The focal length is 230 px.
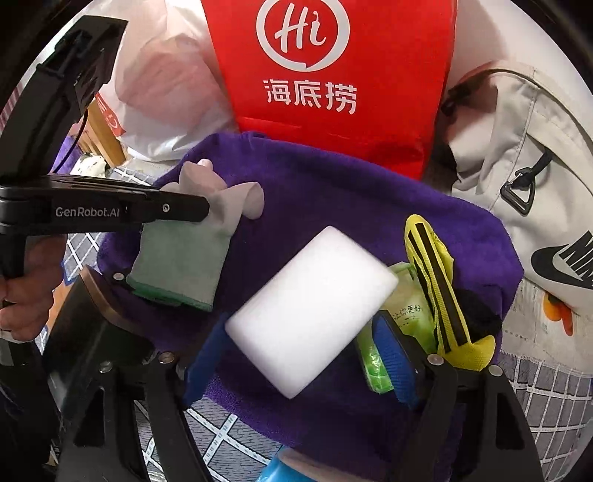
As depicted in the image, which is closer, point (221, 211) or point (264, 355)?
point (264, 355)

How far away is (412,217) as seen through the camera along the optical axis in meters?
0.132

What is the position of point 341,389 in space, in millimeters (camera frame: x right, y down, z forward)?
(26, 89, 127)

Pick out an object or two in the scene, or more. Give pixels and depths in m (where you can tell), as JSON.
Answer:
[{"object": "grey Nike bag", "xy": [519, 178]}, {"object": "green packet", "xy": [404, 315], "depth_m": 0.124}, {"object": "white sponge block", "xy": [311, 308], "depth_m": 0.106}, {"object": "glove", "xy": [193, 245], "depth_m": 0.153}]

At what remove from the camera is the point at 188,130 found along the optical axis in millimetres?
239

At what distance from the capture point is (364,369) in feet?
0.396

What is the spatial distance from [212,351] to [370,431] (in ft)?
0.357

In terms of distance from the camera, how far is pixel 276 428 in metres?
0.095

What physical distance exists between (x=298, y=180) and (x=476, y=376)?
0.704 feet

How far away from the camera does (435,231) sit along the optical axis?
0.572 ft

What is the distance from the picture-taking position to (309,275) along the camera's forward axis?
114 millimetres

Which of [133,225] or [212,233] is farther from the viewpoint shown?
[212,233]

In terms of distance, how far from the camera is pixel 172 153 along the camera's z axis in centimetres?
25.6

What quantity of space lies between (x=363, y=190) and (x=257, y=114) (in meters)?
0.146

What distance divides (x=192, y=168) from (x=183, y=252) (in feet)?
0.207

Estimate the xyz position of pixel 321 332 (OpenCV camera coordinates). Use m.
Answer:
(0.009, 0.037, 0.100)

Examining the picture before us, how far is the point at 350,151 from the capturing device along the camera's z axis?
198 millimetres

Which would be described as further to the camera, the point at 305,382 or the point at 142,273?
the point at 142,273
